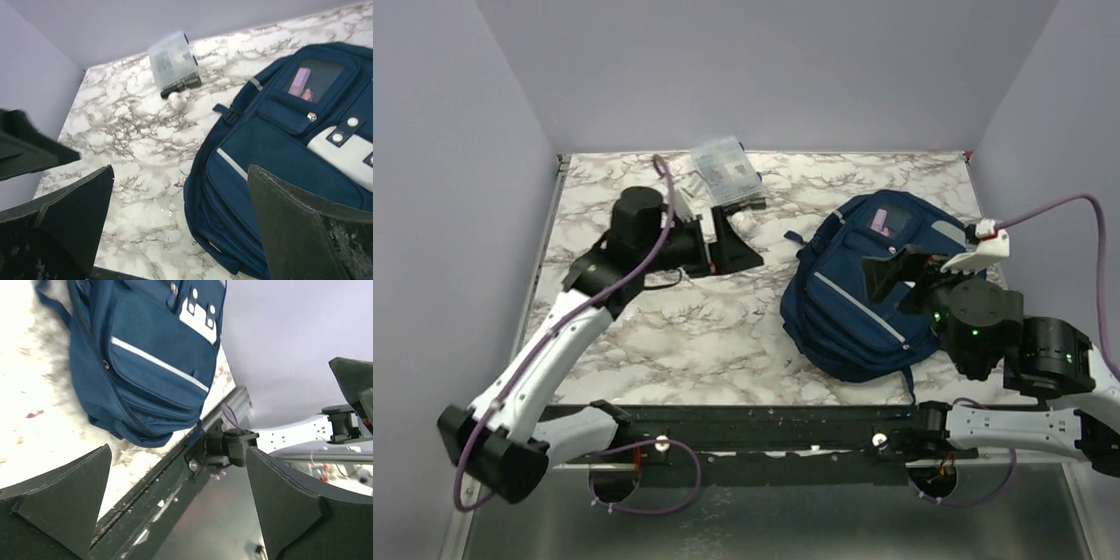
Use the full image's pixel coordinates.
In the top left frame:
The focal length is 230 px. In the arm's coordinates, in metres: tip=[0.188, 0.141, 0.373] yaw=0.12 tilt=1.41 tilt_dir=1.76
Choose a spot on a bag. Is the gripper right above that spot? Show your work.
Bag: pixel (291, 152)
Going straight down, the gripper lands at: (248, 231)
Offset right in the image ≈ 0.089 m
Offset up in the image ≈ 0.116 m
Image right, in the arm's axes = (cos(yaw), sin(yaw)) = (cos(0.12), sin(0.12)) = (0.993, 0.120)
Image up, in the arm's axes = (-sin(yaw), cos(yaw)) = (-0.120, 0.993)
Move = offset right * image right + offset up * image up = 0.089 * (0.993, 0.120) + 0.116 * (-0.120, 0.993) = (0.074, 0.126) m
New position = tip + move = (0.188, 0.141) + (0.074, 0.126) = (0.262, 0.267) m
Distance to move = sqrt(0.074^2 + 0.126^2) = 0.146 m
Lined up (within 0.02 m)? 0.146 >= 0.02, so no
